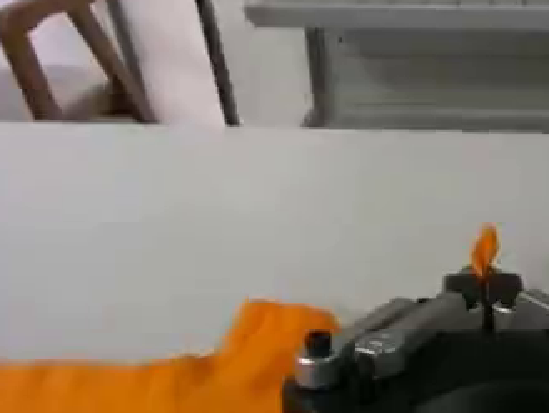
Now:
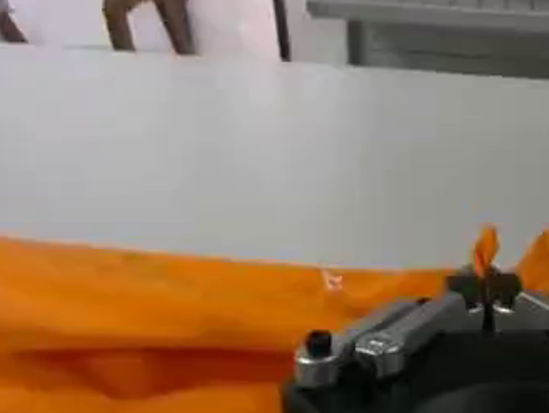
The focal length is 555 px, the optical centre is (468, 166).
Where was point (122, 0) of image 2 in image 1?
[19, 20]
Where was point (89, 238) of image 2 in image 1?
out of view
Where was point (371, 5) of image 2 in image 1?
[328, 9]
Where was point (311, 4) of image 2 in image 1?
[252, 10]
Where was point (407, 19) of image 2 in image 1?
[372, 22]
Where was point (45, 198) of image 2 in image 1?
out of view
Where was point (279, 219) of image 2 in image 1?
out of view
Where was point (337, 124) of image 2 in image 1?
[226, 272]
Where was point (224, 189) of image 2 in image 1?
out of view
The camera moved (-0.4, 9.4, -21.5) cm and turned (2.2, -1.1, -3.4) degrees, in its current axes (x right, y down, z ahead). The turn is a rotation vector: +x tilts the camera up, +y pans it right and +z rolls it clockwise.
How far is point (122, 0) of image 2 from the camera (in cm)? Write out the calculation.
Same point in image 1: (19, 20)
Lens distortion: too large to triangulate
Depth by eye ~ 128.1 cm
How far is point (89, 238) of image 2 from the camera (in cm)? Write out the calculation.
Same point in image 1: out of view, so can't triangulate
Depth by eye ~ 33.9 cm
